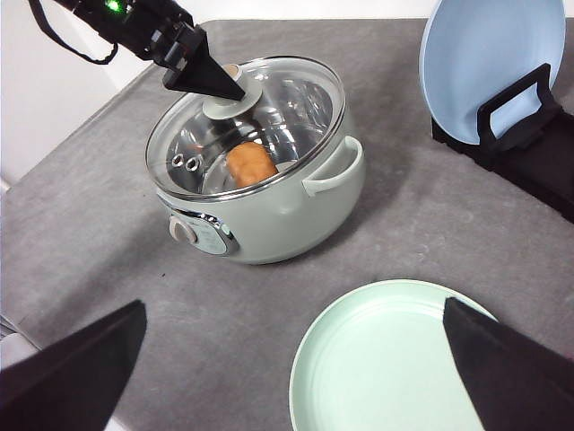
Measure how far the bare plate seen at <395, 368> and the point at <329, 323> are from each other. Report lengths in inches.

2.9 inches

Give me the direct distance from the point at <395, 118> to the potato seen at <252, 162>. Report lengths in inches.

9.7 inches

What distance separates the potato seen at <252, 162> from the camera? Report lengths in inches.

18.6 inches

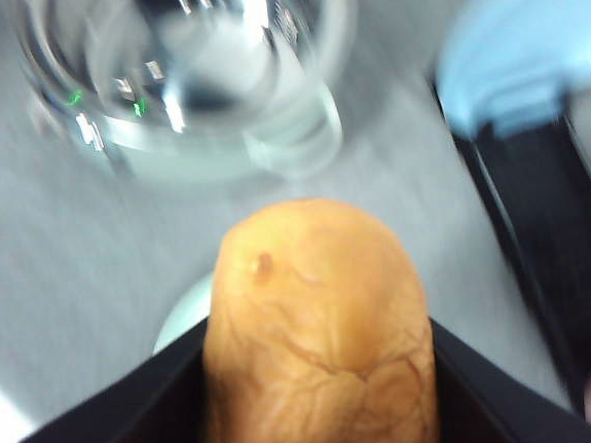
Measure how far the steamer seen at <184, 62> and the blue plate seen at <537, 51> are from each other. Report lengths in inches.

12.6 inches

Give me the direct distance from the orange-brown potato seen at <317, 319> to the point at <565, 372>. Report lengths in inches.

17.3 inches

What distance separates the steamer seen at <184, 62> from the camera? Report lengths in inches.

16.8 inches

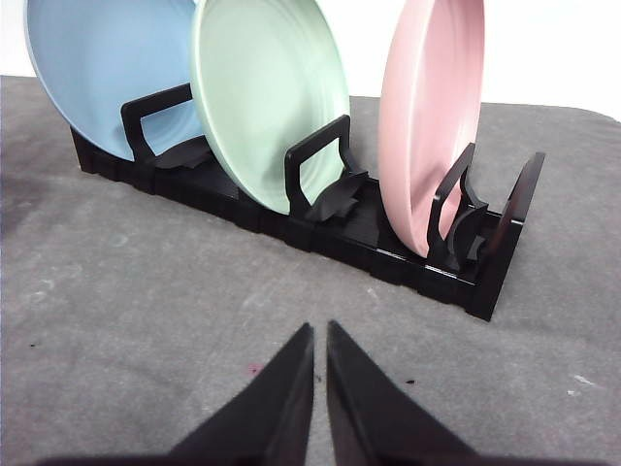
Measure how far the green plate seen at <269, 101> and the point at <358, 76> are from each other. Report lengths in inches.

13.9 inches

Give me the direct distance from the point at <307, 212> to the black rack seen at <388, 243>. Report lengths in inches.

2.8 inches

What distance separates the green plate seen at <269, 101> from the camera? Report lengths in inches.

14.7 inches

